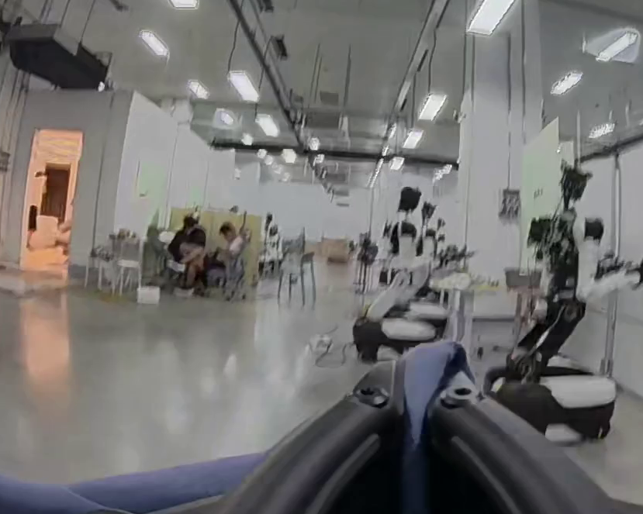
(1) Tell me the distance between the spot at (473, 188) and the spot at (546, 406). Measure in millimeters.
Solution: Roughly 4272 mm
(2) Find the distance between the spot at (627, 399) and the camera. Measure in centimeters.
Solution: Roughly 247.5 cm
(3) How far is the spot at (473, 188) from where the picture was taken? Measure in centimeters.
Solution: Roughly 572.5 cm
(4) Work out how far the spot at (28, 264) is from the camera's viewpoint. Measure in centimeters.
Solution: Roughly 662.0 cm
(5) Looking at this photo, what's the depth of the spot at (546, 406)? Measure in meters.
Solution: Roughly 1.940 m
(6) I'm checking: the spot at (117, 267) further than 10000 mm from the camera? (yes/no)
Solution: No
